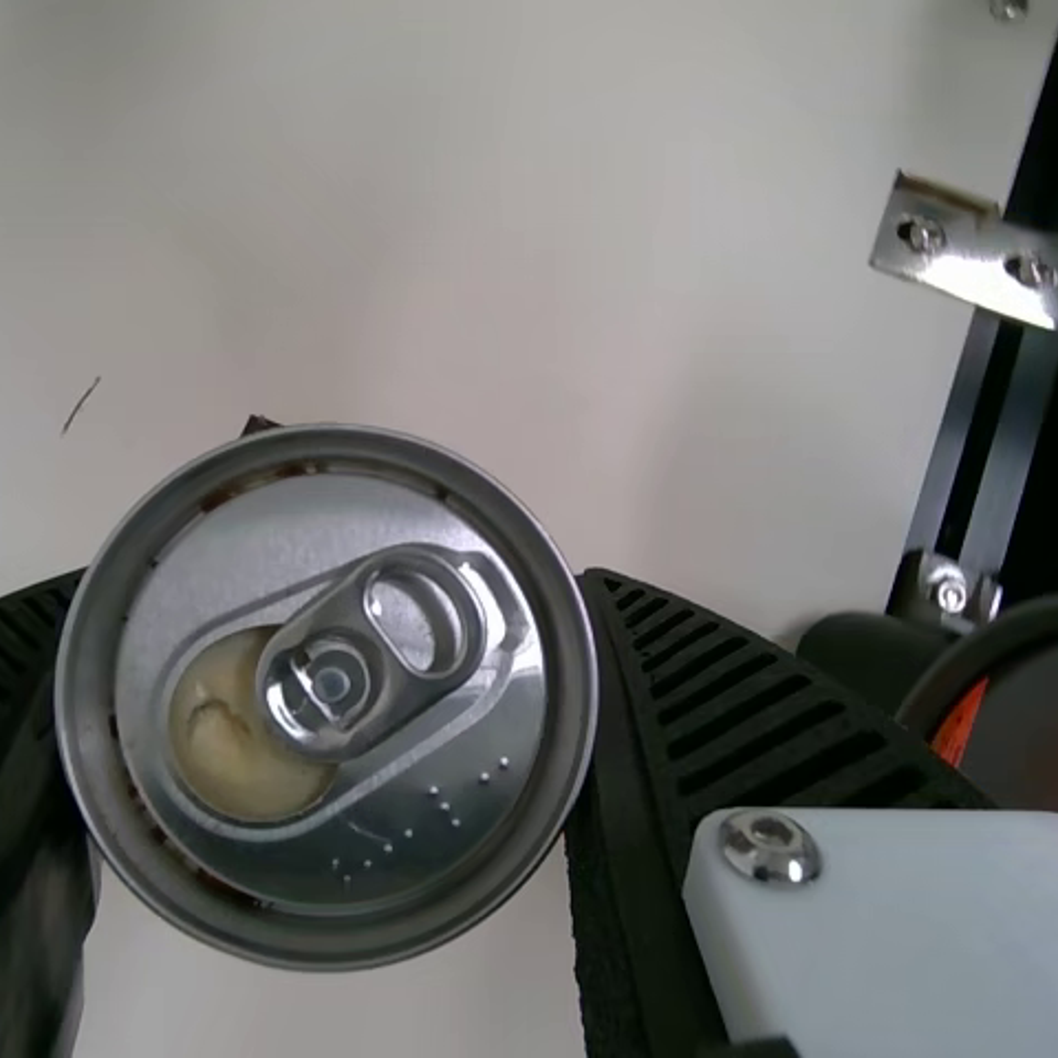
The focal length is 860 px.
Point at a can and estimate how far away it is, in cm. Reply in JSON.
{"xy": [327, 684], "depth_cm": 9.6}
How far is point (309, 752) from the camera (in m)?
0.094
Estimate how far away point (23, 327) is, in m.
0.301
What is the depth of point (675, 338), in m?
0.299
